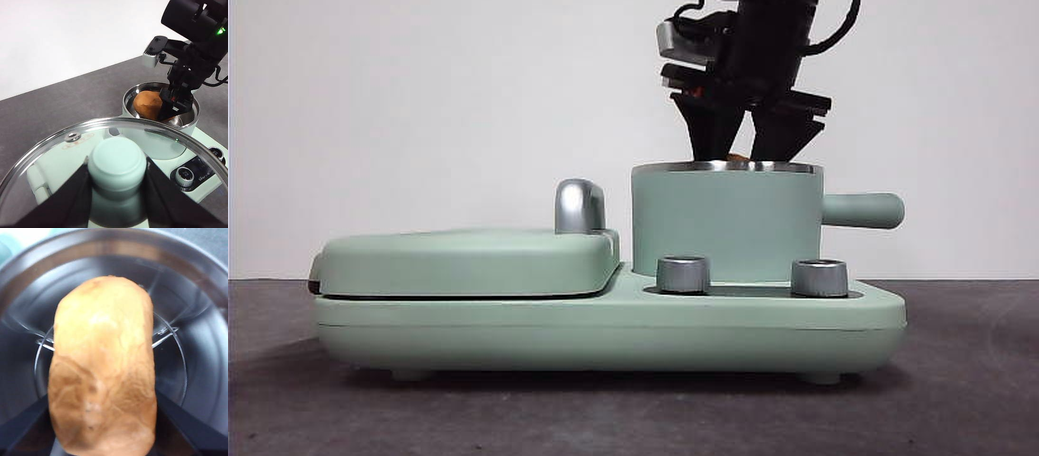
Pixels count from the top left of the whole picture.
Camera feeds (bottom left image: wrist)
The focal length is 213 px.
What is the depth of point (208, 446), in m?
0.067
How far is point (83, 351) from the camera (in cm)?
8.0
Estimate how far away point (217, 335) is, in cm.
13.6
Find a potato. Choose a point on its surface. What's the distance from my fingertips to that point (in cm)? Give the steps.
Where the fingertips would meet: at (104, 392), depth ≈ 12.3 cm
Potato: at (103, 365), depth ≈ 7.9 cm
Forward = object depth − fingertip depth = 7.9 − 12.3 = -4.4 cm
Right of the fingertips ≈ -0.1 cm
Down from the fingertips ≈ -2.1 cm
Straight-line distance = √(forward² + right² + down²) = √((-4.4)² + (-0.1)² + (-2.1)²) = 4.9 cm
